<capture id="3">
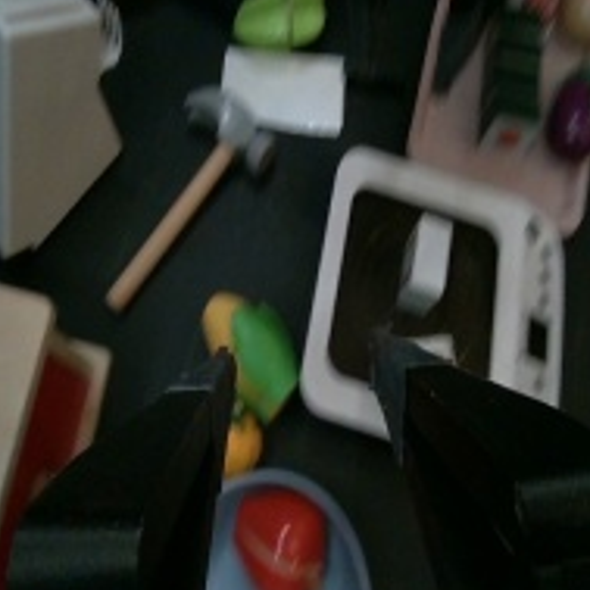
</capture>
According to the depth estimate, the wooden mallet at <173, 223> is 0.350 m from the camera.
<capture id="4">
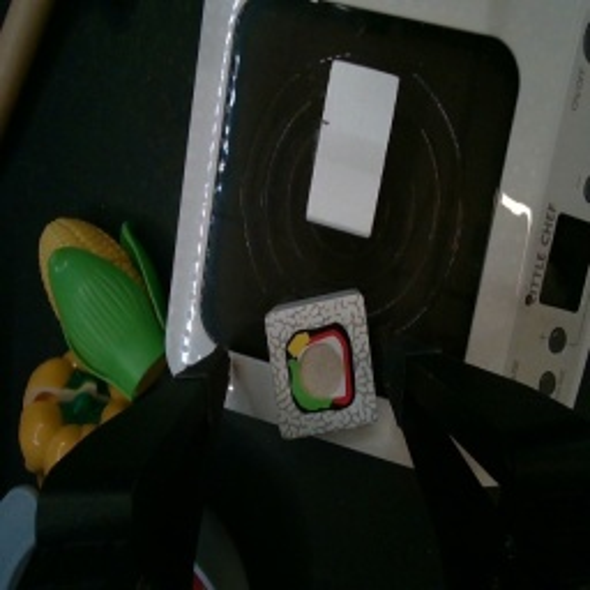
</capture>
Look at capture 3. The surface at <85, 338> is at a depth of 0.347 m.
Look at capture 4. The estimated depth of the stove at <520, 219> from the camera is 0.142 m.
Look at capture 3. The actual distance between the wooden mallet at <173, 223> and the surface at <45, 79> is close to 0.104 m.
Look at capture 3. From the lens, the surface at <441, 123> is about 0.387 m away.
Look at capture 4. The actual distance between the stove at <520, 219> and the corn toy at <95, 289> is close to 0.178 m.
